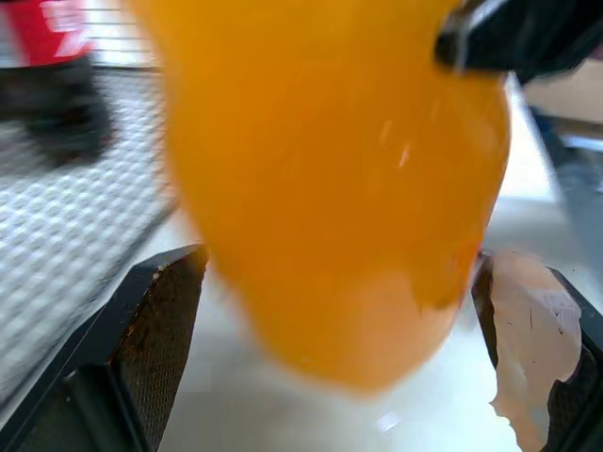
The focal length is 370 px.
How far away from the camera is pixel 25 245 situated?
0.663 feet

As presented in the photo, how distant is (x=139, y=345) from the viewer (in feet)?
0.21

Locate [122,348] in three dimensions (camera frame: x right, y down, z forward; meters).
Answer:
(-0.029, 0.020, 0.059)

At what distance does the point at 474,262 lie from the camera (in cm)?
9.4

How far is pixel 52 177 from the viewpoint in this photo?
0.812 ft

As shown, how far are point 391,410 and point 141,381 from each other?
0.09m

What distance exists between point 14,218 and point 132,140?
97 mm

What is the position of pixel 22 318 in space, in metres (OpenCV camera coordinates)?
(-0.128, 0.042, 0.169)

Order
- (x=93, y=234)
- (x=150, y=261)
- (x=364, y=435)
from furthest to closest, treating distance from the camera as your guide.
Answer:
(x=93, y=234), (x=364, y=435), (x=150, y=261)

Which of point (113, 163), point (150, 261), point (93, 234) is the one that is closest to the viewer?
point (150, 261)

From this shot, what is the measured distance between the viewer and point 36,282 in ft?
0.60

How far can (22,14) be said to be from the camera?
0.20 meters

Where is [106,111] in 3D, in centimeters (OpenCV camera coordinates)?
(-12.9, -7.7, 24.5)

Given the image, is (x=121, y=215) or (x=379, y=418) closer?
(x=379, y=418)

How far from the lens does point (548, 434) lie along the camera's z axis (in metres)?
0.07

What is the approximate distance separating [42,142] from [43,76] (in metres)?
0.05

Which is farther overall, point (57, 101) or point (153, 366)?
point (57, 101)

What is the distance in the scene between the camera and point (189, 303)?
89 mm

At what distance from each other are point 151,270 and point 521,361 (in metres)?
0.08

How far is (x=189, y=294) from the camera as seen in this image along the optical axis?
0.291ft

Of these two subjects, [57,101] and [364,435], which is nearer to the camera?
[364,435]

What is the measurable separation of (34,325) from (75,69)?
14.7 centimetres
